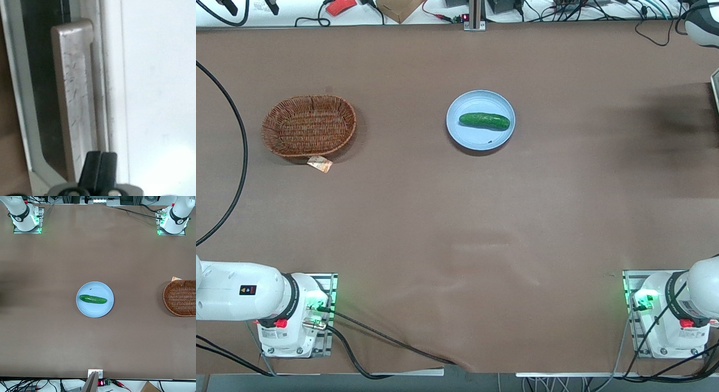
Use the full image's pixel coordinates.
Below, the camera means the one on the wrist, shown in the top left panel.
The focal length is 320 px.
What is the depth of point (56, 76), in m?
0.22
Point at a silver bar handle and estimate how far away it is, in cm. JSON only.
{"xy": [74, 96], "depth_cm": 22.3}
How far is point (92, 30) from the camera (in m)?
0.22
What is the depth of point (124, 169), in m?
0.26
